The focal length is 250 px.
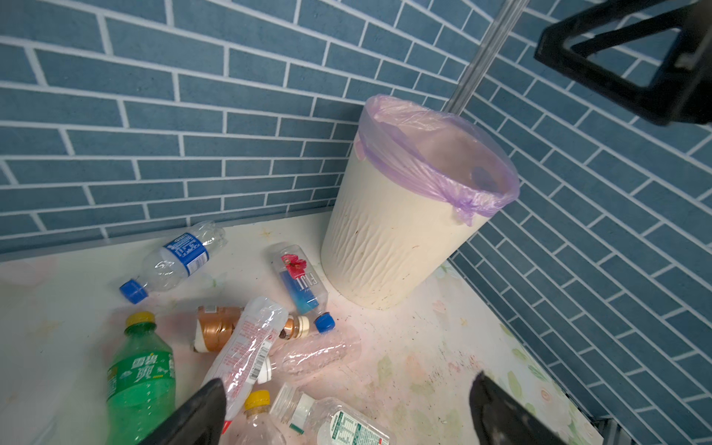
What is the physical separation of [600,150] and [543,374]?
46.8 centimetres

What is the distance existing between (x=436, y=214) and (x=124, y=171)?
462 millimetres

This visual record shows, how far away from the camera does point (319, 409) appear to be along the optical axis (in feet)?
1.122

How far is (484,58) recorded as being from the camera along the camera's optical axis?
597mm

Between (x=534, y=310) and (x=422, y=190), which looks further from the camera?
(x=534, y=310)

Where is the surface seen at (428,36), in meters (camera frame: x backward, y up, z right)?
(-0.503, 0.388, 0.166)

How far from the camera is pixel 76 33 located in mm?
261

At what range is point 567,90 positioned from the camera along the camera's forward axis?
51.7 centimetres

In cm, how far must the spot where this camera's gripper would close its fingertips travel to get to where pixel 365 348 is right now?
38.9

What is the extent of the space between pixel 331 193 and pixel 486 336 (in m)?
0.511

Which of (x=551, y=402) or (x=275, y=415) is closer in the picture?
(x=275, y=415)

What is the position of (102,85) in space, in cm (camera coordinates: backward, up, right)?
(-29.9, 17.7, -29.1)

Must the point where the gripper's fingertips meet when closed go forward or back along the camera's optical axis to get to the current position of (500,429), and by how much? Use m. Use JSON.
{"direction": "back", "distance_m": 0.020}

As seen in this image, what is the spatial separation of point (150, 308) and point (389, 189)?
0.389m

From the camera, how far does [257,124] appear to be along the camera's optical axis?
0.435m

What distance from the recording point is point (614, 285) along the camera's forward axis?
518 mm

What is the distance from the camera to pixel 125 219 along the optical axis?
429mm

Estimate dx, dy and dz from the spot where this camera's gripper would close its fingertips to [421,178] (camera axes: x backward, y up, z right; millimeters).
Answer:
(-214, 125, 93)

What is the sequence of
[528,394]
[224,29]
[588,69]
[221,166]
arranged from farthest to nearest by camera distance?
[528,394] → [221,166] → [224,29] → [588,69]

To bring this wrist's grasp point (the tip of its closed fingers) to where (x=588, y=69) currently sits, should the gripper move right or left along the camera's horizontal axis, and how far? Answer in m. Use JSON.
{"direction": "right", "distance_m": 0.123}

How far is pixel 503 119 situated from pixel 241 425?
30.88 inches

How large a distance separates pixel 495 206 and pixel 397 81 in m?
0.368

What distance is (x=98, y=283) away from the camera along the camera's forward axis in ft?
1.217

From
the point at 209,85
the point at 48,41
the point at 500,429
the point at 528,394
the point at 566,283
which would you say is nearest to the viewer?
the point at 500,429

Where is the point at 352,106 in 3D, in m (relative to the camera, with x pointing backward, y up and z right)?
(-0.520, 0.266, 0.012)

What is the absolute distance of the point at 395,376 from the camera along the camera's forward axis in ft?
1.460

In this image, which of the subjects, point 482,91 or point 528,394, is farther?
point 482,91
